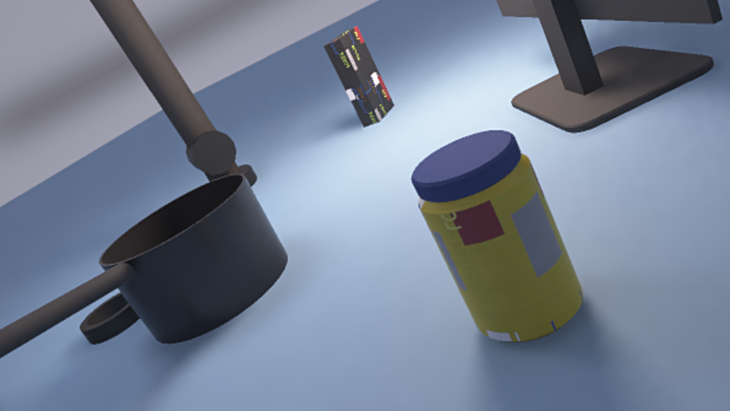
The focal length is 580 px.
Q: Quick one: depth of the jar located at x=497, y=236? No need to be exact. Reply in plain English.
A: 361mm from the camera.
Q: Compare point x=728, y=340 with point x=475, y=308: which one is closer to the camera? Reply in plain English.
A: Should be point x=728, y=340.
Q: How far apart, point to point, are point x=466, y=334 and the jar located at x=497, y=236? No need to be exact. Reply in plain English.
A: Approximately 105mm.
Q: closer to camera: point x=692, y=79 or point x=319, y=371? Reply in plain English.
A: Looks like point x=319, y=371.
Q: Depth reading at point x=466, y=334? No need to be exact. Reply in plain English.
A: The depth is 434mm.
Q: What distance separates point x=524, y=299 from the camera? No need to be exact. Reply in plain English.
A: It's 378mm away.
